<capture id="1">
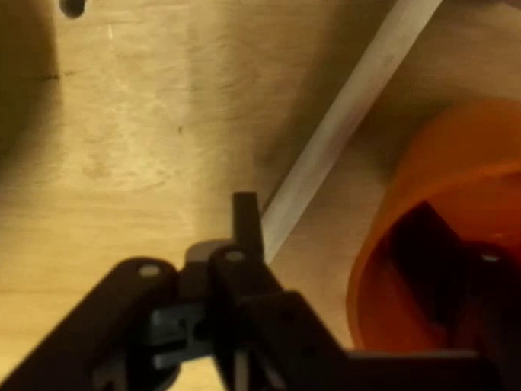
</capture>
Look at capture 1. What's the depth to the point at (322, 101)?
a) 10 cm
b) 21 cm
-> b) 21 cm
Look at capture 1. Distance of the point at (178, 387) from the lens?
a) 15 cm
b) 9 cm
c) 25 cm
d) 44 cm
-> c) 25 cm
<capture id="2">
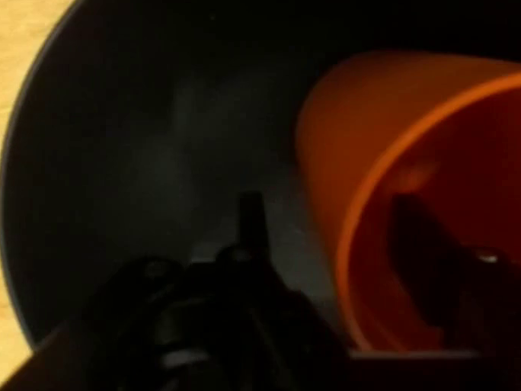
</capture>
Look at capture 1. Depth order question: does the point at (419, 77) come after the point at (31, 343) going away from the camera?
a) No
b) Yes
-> a) No
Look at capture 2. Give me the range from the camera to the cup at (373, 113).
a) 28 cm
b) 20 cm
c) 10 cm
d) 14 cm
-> d) 14 cm
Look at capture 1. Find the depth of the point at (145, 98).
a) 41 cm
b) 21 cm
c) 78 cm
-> b) 21 cm
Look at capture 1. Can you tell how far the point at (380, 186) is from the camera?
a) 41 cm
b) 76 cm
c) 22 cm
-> c) 22 cm
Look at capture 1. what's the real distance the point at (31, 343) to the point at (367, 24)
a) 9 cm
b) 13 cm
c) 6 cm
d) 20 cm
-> d) 20 cm
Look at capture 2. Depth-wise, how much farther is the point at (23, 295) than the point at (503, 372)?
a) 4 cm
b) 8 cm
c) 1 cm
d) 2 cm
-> b) 8 cm
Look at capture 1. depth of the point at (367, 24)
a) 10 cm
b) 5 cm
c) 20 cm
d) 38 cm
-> c) 20 cm
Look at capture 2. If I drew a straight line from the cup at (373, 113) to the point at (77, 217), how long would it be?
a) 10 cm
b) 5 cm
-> a) 10 cm
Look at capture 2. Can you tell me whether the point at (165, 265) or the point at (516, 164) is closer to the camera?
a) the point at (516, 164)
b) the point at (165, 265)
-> b) the point at (165, 265)
